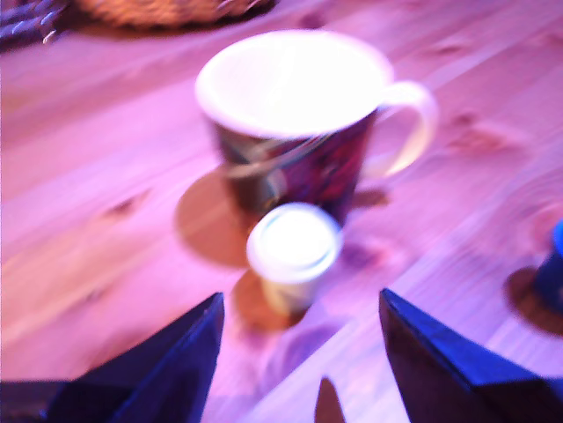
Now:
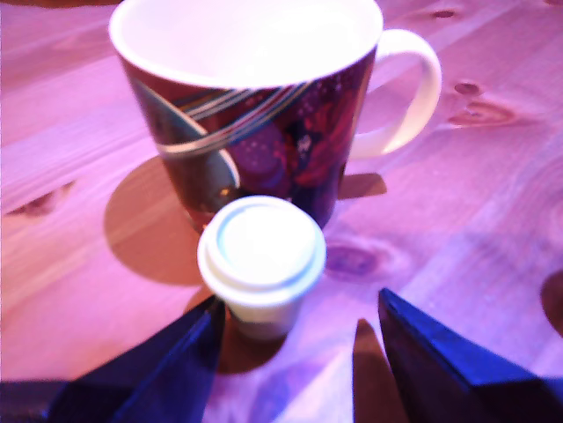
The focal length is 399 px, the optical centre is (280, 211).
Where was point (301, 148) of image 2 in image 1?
[324, 174]
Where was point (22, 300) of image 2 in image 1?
[120, 275]
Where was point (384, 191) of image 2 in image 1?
[389, 203]
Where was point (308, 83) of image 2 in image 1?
[333, 131]
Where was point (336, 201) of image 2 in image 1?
[349, 210]
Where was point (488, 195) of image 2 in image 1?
[472, 208]
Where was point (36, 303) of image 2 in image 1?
[131, 277]
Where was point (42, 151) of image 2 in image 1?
[124, 164]
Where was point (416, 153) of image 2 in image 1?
[416, 173]
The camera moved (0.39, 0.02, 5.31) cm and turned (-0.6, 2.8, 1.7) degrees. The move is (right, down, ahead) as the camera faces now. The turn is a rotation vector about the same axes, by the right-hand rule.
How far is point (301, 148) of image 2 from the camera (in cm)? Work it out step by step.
In image 1: (324, 174)
Lens distortion: small
Corrected for the turn = (324, 174) rotated by (0.6, -2.8, -1.7) degrees = (303, 169)
Parallax in y = 169 - 148 = 21 px
Pixels from centre = 169 - 211 = -42 px
Depth = (focal length * move down - pixels from centre * move ahead) / parallax = (399 * 0.02 - (-42) * 5.31) / 21 = (7.98 - (-223.02)) / 21 = 231 / 21 = 11.0 cm
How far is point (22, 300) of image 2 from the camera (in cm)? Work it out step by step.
In image 1: (120, 275)
Lens distortion: small
Corrected for the turn = (120, 275) rotated by (0.6, -2.8, -1.7) degrees = (99, 277)
Parallax in x = 99 - 22 = 77 px
Pixels from centre = 99 - 280 = -181 px
Depth = (focal length * move right - pixels from centre * move ahead) / parallax = (399 * 0.39 - (-181) * 5.31) / 77 = (155.61 - (-961.11)) / 77 = 1116.72 / 77 = 14.5 cm
